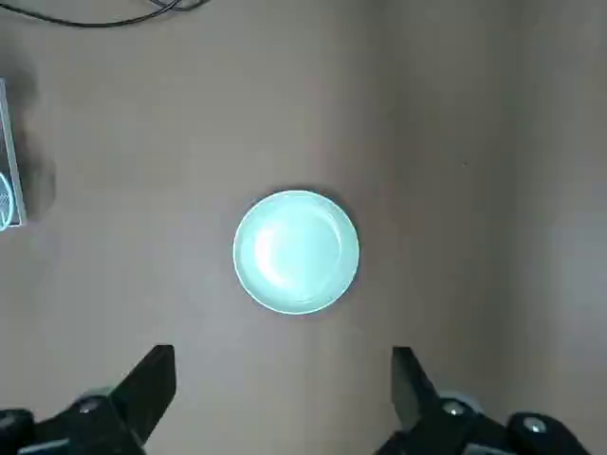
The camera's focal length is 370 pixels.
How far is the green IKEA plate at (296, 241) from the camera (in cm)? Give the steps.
Actual size ≈ 20.2 cm
Opposite edges: (233, 252), (358, 252)
Size in the image = 358 − 233 = 125 px
Depth = focal length × actual size / size in the image = 370 × 20.2 / 125 = 59.8 cm
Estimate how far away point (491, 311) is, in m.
0.620
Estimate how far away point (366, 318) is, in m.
0.621
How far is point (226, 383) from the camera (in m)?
0.628
